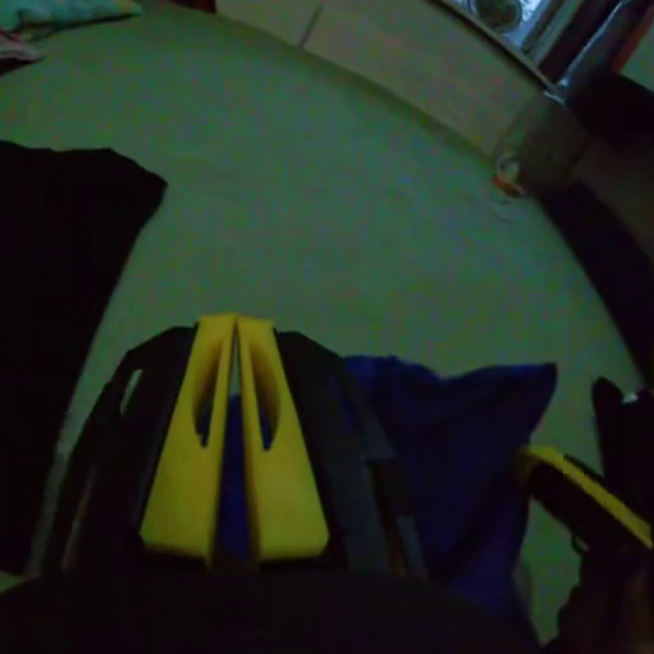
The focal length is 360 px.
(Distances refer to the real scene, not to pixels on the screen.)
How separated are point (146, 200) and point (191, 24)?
1.412m

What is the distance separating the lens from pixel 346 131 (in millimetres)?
1001

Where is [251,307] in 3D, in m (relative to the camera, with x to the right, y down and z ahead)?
(-0.089, -0.023, 0.423)

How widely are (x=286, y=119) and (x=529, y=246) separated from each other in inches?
41.27

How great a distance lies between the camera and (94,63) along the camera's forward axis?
0.623 metres

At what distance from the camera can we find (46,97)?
0.466 metres

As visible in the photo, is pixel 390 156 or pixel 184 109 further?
pixel 390 156

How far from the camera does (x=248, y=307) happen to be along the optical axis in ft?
1.379

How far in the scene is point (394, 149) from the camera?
44.31 inches

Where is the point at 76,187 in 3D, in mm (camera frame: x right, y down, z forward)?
(-304, -183, 356)

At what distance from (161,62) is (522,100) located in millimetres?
2298

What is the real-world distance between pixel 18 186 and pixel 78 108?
0.302 metres

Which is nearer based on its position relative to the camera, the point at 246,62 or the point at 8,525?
the point at 8,525

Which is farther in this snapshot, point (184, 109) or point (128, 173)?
point (184, 109)

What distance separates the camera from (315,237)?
57.3 centimetres

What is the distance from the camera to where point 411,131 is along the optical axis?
1.448m

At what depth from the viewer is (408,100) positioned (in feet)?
6.531

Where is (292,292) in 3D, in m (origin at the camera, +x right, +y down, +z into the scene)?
(-0.045, -0.046, 0.474)

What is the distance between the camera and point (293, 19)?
156.9 centimetres

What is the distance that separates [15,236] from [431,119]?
2297 mm

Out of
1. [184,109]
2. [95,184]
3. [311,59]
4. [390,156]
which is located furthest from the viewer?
[311,59]

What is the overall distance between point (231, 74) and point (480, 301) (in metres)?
0.921

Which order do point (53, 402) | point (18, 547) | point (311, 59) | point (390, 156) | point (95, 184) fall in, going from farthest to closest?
point (311, 59)
point (390, 156)
point (95, 184)
point (53, 402)
point (18, 547)
